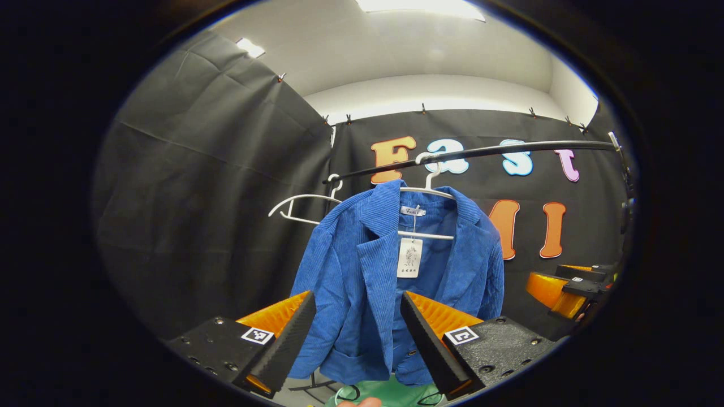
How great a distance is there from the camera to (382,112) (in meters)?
1.114

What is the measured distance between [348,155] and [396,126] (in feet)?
1.225

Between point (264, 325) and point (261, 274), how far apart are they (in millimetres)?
728

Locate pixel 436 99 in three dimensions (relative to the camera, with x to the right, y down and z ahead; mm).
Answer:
(832, -1320, 1529)

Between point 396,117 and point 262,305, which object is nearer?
point 262,305

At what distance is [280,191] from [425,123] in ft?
3.010

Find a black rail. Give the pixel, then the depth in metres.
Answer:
(509, 150), 0.230 metres

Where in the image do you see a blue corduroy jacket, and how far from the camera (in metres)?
(367, 282), 0.277 metres

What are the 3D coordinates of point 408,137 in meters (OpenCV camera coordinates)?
(0.276, -0.449, 0.954)

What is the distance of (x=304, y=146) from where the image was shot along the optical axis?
957 mm

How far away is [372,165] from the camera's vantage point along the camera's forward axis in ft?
3.321

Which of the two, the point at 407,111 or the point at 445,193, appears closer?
the point at 445,193

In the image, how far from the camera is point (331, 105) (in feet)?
6.812

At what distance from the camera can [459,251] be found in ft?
0.978

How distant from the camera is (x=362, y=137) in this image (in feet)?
3.628

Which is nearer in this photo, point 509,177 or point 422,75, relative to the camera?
point 509,177

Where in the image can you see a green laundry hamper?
[390,393]

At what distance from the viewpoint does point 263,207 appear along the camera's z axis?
2.285 feet

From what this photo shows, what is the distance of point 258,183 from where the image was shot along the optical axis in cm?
67.1

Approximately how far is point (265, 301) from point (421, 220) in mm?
774

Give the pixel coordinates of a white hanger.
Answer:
[430,189]
